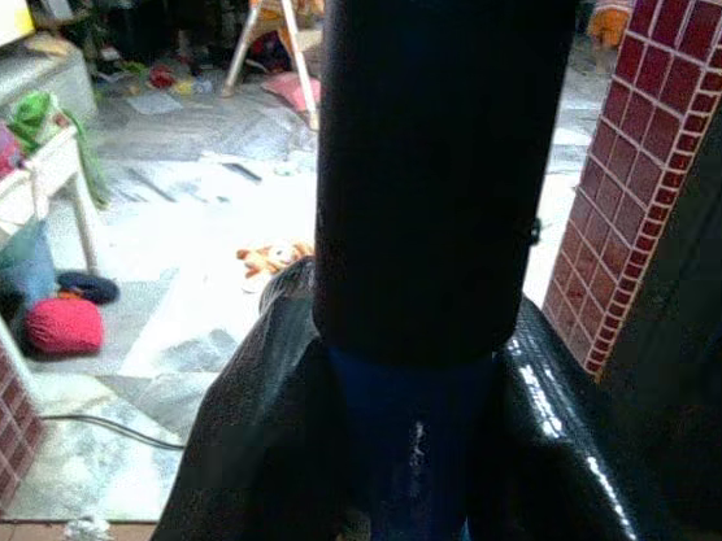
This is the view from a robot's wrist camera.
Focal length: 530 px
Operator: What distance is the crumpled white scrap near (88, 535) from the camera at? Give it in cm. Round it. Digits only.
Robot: 80
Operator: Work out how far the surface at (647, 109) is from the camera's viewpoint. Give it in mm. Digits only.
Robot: 559
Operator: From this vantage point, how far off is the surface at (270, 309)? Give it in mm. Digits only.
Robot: 70
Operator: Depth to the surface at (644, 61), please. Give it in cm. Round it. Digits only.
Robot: 56
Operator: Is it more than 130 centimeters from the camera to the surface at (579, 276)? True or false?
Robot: False.
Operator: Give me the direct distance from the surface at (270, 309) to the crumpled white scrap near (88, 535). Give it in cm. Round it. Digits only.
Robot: 92
